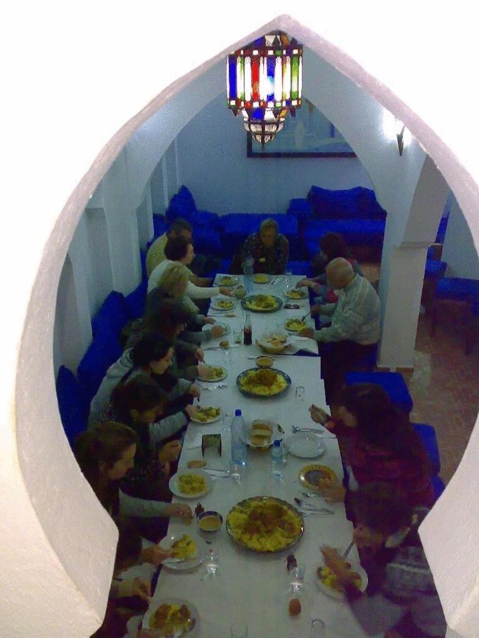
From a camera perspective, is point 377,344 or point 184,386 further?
point 377,344

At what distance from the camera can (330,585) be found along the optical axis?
9.02 feet

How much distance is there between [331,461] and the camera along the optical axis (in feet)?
11.9

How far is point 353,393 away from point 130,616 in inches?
68.0

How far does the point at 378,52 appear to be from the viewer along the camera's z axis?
1059 millimetres

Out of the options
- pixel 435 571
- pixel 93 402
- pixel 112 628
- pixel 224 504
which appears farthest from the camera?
pixel 93 402

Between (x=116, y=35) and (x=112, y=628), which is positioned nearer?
(x=116, y=35)

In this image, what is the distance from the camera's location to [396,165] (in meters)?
5.89

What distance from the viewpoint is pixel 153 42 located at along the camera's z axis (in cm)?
107

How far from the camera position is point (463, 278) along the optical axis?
25.4 ft

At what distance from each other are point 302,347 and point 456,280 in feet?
11.3

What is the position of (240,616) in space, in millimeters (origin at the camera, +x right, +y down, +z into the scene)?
(4, 1384, 2662)

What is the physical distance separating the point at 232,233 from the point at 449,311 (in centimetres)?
390

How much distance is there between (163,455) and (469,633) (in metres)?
2.65

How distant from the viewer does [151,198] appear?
9.53 meters

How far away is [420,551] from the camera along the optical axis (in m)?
2.75

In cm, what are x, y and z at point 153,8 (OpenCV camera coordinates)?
(-16, -57, 105)

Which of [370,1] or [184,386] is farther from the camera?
[184,386]

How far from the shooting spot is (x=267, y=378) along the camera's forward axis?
14.5 feet

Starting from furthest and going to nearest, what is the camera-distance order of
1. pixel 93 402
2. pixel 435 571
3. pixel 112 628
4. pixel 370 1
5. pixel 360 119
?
pixel 360 119, pixel 93 402, pixel 112 628, pixel 435 571, pixel 370 1

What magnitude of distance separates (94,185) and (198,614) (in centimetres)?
218

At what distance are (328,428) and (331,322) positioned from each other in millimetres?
1822

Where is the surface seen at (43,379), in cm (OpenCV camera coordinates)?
(-44, 13, 128)
